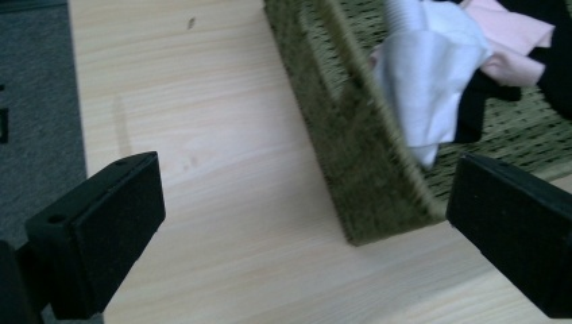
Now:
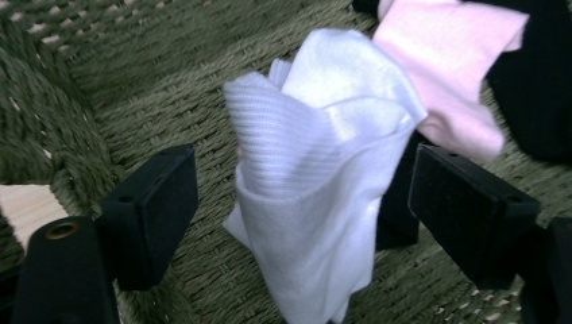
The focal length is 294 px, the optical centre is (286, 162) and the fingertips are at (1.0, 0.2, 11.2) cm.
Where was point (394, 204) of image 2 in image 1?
[467, 112]
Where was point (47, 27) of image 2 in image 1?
out of view
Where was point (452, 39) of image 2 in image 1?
[505, 29]
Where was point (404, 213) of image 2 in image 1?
[474, 118]
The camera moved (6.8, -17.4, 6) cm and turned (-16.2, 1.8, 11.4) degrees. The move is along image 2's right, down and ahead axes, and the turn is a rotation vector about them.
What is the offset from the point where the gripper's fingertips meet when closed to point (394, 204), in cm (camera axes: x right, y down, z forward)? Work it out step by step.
Same point in image 1: (467, 112)
Lens distortion: small
With the camera's turn undone = (467, 112) rotated by (16.2, -1.8, -11.4) degrees = (451, -17)
Parallax in y = -17 - 204 = -221 px
Pixels from centre = -17 - 162 = -179 px
Depth = (focal length * move down - pixels from centre * move ahead) / parallax = (294 * (-17.4) - (-179) * 6) / (-221) = (-5115.6 - (-1074)) / (-221) = -4041.6 / (-221) = 18.3 cm
Right of the camera = (x - centre x) * depth / focal length = (394 - 286) * 18.3 / 294 = 6.7 cm
Down from the camera = (y - centre y) * depth / focal length = (204 - 162) * 18.3 / 294 = 2.6 cm
From the fingertips = (right, down, depth) - fingertips = (6.7, 2.6, 18.3) - (1.0, 0.2, 11.2) = (5.7, 2.4, 7.1) cm
Between the fingers? no
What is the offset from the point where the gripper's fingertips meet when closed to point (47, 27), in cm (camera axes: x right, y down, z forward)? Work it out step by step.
Same point in image 1: out of view, so can't triangulate
Depth ~ 15.2 cm
Right of the camera = (x - centre x) * depth / focal length = (47 - 286) * 15.2 / 294 = -12.4 cm
Down from the camera = (y - centre y) * depth / focal length = (27 - 162) * 15.2 / 294 = -7.0 cm
From the fingertips = (right, down, depth) - fingertips = (-12.4, -7.0, 15.2) - (1.0, 0.2, 11.2) = (-13.4, -7.2, 4.0) cm
Between the fingers? no
